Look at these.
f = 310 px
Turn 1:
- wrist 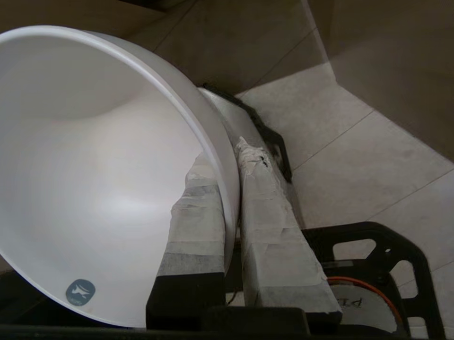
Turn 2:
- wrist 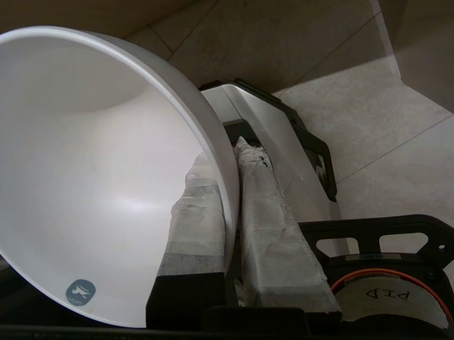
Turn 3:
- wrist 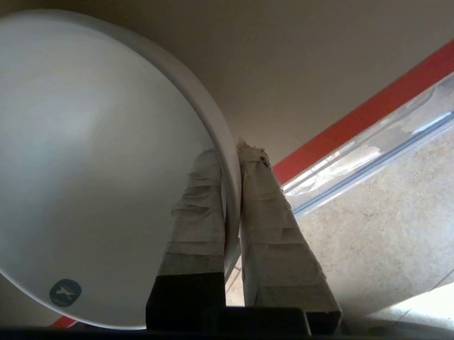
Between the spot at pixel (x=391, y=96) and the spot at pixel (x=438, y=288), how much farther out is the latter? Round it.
about 20 in
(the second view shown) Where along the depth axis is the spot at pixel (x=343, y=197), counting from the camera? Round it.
about 40 in
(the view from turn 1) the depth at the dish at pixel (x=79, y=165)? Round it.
about 6 in
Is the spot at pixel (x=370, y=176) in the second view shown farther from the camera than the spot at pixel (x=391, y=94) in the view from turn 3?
yes
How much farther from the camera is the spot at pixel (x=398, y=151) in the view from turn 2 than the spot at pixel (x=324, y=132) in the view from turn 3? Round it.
31 in
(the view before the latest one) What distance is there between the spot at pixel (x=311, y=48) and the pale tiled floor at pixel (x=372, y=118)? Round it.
about 11 in
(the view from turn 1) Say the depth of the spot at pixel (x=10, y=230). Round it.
about 5 in
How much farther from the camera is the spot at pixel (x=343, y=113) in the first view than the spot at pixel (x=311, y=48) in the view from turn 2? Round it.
8 in
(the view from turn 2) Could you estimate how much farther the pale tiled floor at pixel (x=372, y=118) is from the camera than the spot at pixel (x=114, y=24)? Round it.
about 7 in
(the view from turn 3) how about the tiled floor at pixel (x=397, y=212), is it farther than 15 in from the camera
yes
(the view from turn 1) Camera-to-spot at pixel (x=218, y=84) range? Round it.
about 42 in
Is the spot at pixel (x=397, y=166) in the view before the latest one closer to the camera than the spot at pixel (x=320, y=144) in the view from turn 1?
yes
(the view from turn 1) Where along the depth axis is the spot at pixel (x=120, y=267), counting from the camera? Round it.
about 6 in
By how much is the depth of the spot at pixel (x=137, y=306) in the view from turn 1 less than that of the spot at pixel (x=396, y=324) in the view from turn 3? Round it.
21 in
